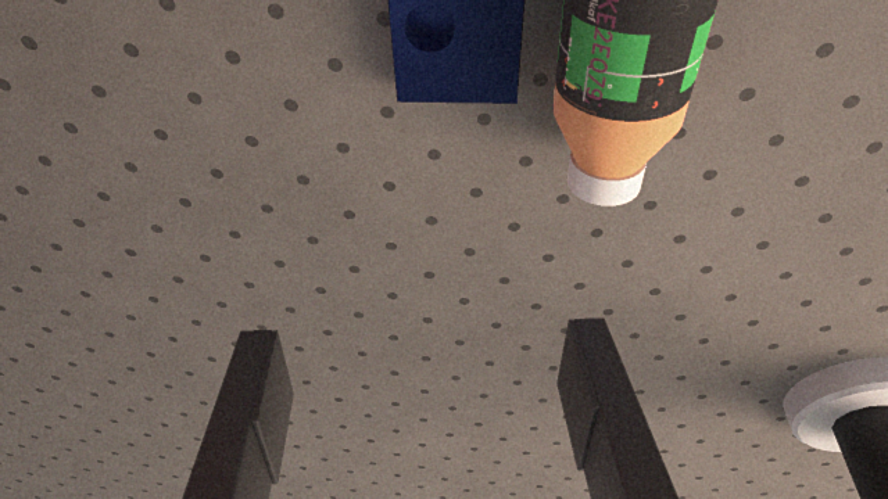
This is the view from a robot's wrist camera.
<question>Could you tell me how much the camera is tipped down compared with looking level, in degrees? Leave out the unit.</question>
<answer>44</answer>
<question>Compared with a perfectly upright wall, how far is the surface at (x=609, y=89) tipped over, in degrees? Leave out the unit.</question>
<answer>68</answer>
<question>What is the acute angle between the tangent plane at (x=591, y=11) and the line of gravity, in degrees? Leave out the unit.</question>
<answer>44</answer>
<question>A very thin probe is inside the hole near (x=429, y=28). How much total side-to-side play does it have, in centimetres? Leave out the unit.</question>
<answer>1.9</answer>
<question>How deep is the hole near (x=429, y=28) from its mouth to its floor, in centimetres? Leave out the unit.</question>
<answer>1.1</answer>
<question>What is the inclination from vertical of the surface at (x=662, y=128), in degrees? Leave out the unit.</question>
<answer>60</answer>
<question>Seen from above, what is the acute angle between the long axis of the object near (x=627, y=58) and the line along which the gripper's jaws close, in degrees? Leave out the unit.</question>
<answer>87</answer>
